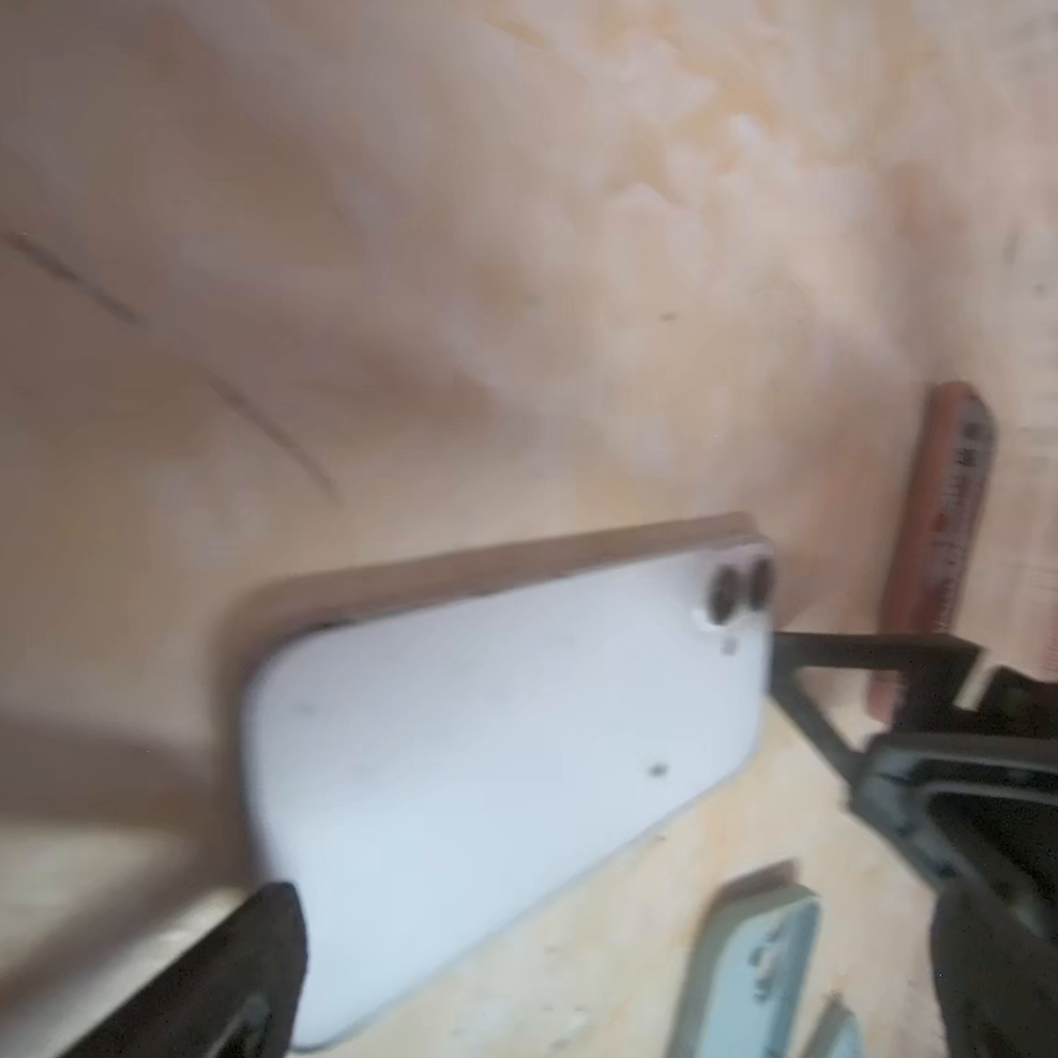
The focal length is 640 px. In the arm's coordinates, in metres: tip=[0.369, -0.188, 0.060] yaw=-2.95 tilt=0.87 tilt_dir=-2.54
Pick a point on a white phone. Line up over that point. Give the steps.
White phone: pixel (475, 737)
Going straight down, the gripper lands at: (445, 813)
Error right in the picture ≈ 0.007 m
Error up in the picture ≈ 0.012 m
Picture right, in the arm's axes = (cos(yaw), sin(yaw)) = (cos(-2.95), sin(-2.95)) = (-0.982, -0.190)
Picture up, in the arm's axes = (-sin(yaw), cos(yaw)) = (0.190, -0.982)
Move = error right × picture right + error up × picture up = 0.007 × (-0.982, -0.190) + 0.012 × (0.190, -0.982) = (-0.005, -0.013) m
Target = tip + move = (0.369, -0.188) + (-0.005, -0.013) = (0.364, -0.201) m
Length of the move = √((-0.005)² + (-0.013)²) = 0.014 m
Lined up before the move (within 0.02 m)? 0.014 < 0.02, so yes
